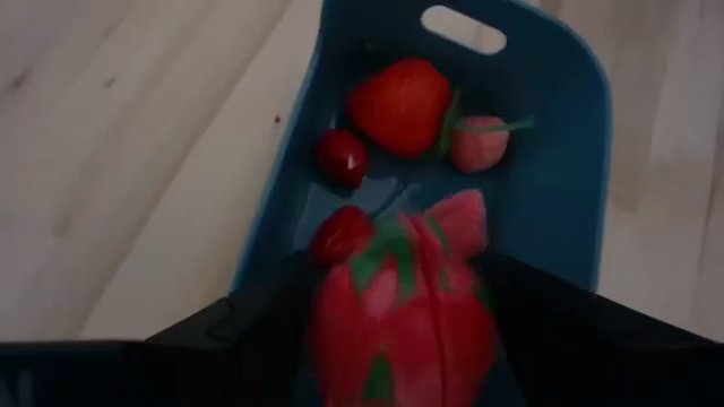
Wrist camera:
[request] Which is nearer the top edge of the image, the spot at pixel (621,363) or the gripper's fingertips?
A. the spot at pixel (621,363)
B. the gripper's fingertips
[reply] B
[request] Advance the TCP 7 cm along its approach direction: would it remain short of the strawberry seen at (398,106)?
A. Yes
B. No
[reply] B
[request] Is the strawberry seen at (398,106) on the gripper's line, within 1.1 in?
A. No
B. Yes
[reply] A
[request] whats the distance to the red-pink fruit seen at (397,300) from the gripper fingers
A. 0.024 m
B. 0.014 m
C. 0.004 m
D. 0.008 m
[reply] A
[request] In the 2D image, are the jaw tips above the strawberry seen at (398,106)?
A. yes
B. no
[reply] B
